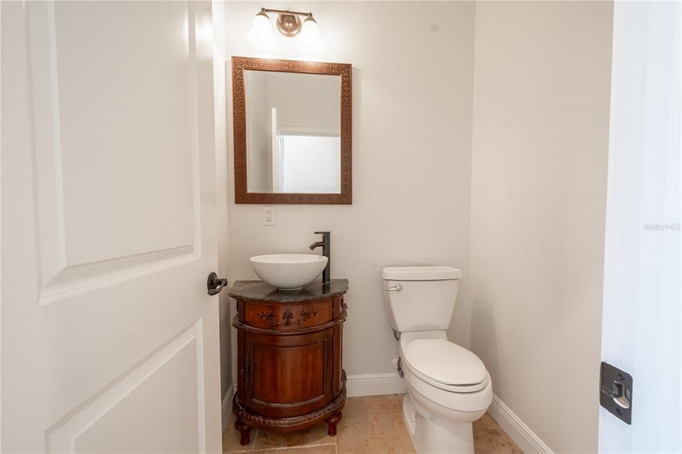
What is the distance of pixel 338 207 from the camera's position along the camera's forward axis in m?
1.83

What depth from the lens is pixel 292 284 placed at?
4.81 ft

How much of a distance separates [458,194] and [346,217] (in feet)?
2.46

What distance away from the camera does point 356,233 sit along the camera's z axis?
1.86 meters

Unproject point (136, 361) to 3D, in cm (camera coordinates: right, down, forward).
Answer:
(-41, 27, 59)

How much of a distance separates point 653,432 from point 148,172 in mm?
869

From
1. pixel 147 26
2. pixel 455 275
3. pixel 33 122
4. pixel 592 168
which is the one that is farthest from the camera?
pixel 455 275

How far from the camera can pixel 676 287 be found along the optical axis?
0.31 metres

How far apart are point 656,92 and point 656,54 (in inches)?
1.6

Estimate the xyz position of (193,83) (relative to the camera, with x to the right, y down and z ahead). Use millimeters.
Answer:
(-398, -387, 796)

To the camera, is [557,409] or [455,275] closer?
[557,409]

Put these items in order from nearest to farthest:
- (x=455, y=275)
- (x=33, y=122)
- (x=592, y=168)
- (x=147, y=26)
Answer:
(x=33, y=122)
(x=147, y=26)
(x=592, y=168)
(x=455, y=275)

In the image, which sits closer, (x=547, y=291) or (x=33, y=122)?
(x=33, y=122)

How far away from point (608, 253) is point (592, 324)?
39.9 inches

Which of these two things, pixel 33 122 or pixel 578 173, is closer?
pixel 33 122

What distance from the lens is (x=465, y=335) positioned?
197 centimetres

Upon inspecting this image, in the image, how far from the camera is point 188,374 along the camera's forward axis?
0.79 m

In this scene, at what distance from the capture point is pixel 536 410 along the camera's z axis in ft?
4.51

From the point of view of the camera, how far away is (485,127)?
1.78m

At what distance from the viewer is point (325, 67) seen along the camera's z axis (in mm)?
1766

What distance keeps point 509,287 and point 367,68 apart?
1508mm

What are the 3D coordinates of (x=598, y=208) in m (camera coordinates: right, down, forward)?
(0.95, -0.07, 1.08)

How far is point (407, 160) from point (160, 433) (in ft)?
5.62
